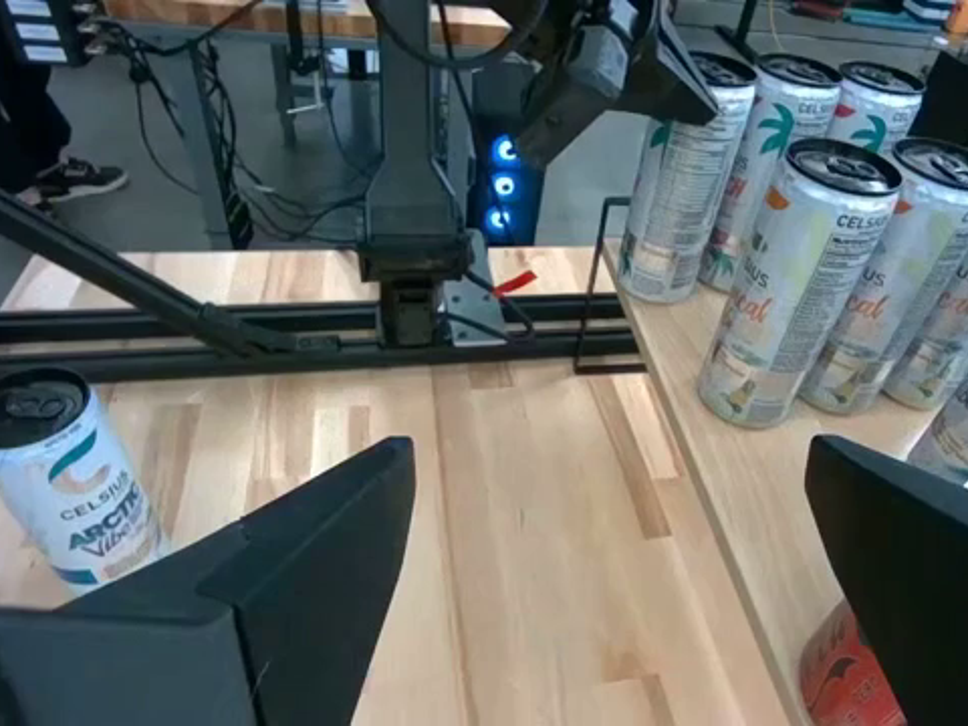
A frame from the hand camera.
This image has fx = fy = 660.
If this image were a map with north pointing up, which of the Arctic Vibe can at (946, 202) or the white can at (41, 444) would lie further north?
=> the Arctic Vibe can
Hooking the white can at (41, 444) and towing it leftward across the picture would take it which way, toward the centre or away from the centre?
=> away from the centre
To reach the white can at (41, 444) starting at the Arctic Vibe can at (946, 202), which would be the wrong way to move in the image, left or right?
=> right
If the photo is revealed on screen with a downward wipe, which of the white can at (41, 444) or the Arctic Vibe can at (946, 202) shows up first?
=> the Arctic Vibe can
